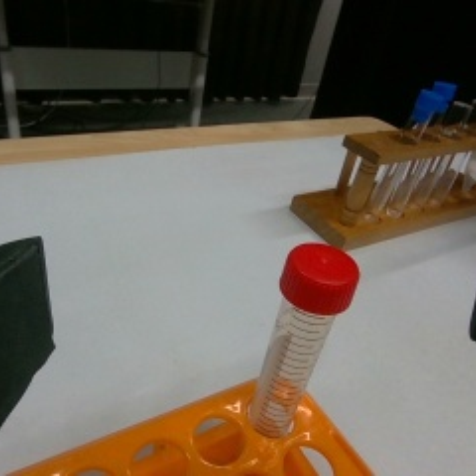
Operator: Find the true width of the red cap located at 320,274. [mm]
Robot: Maybe 19 millimetres.
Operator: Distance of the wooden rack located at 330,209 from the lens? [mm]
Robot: Looks like 365 millimetres.
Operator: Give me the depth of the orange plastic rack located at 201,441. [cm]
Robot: Looks like 14.9 centimetres.
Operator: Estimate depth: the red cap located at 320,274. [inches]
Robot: Somewhere near 4.6 inches.
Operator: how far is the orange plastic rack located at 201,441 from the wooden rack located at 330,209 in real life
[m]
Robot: Straight line: 0.257 metres.
